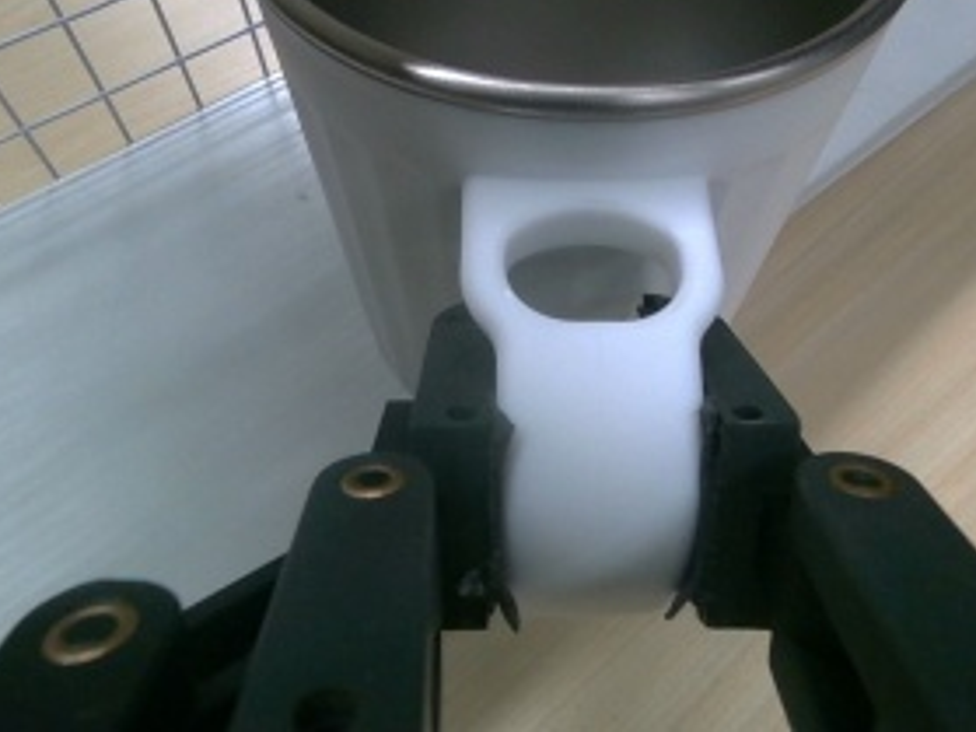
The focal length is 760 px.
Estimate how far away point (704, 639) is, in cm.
17.1
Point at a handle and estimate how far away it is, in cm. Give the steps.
Location: (596, 376)
Opposite edges: (592, 183), (592, 611)
Size in the image = 611 − 183 = 428 px
Actual size ≈ 4.8 cm
Depth = focal length × actual size / size in the image = 760 × 4.8 / 428 = 8.5 cm
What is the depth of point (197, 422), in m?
0.19
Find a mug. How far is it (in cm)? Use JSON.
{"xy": [526, 117], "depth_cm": 8.2}
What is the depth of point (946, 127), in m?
0.26
